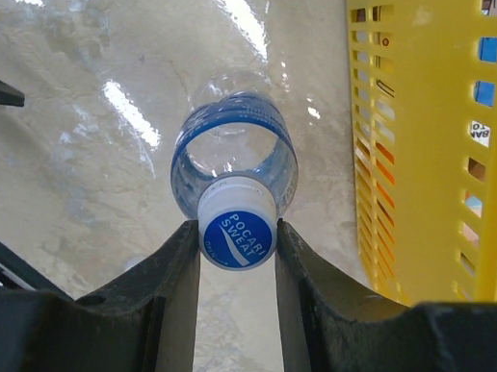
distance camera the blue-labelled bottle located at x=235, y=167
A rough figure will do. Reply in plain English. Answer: 163 mm.
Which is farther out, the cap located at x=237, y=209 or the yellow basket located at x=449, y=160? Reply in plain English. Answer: The more distant is the yellow basket.
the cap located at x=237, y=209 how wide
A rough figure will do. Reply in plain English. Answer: Looks like 27 mm.
